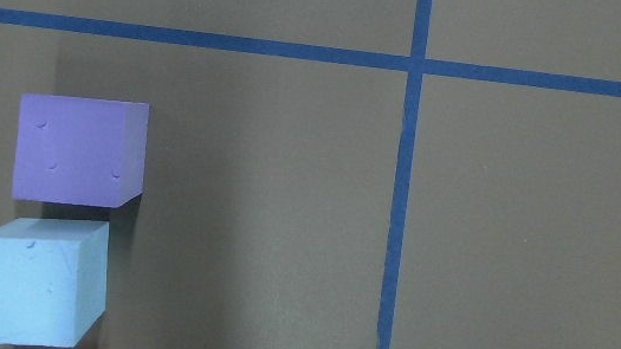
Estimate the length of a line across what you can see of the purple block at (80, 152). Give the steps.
Physical size ≈ 6.0 cm
Endpoints: (76, 204), (85, 98)
Size in pixels = sqrt((85 - 76)^2 + (204 - 98)^2) = 106 px
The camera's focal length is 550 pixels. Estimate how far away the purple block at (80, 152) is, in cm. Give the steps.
Distance from the camera = focal length * physical size / size in pixels = 550 * 6.0 / 106 = 31.1 cm
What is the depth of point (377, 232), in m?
0.369
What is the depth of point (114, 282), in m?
0.368
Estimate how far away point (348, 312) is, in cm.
36.8
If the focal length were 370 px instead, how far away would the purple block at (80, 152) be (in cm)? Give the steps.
Distance from the camera = focal length * physical size / size in pixels = 370 * 6.0 / 106 = 20.9 cm
